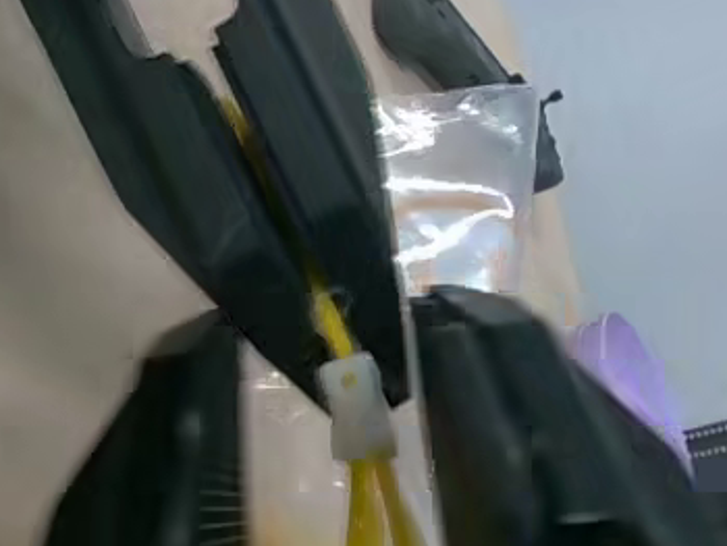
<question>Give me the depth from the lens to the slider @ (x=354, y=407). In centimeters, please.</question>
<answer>10.1cm, roughly.</answer>
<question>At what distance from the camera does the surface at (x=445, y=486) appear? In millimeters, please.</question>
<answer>78mm or so.</answer>
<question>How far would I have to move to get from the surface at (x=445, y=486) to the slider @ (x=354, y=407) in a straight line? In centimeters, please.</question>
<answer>~2.5cm</answer>
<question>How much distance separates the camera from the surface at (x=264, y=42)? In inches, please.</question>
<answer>3.9in or so.</answer>
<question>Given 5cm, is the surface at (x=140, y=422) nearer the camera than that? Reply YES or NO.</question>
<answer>NO</answer>
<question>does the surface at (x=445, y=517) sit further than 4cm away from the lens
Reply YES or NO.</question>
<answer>YES</answer>
